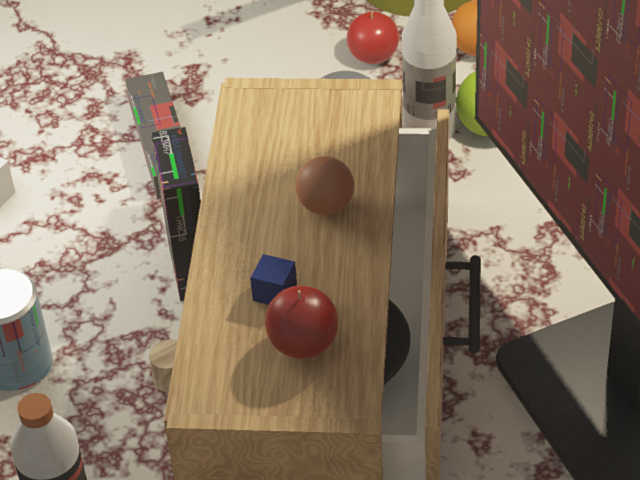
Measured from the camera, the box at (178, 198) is 1.76 meters away.
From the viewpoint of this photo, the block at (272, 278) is 1.60 meters away.
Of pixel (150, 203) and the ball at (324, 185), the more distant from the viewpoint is pixel (150, 203).
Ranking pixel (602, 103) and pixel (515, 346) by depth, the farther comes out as pixel (515, 346).
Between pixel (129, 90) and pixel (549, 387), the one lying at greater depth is pixel (129, 90).
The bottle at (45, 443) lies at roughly 1.57 meters from the camera.
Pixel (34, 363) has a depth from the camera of 1.77 meters.
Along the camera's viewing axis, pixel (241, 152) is 1.77 meters out.
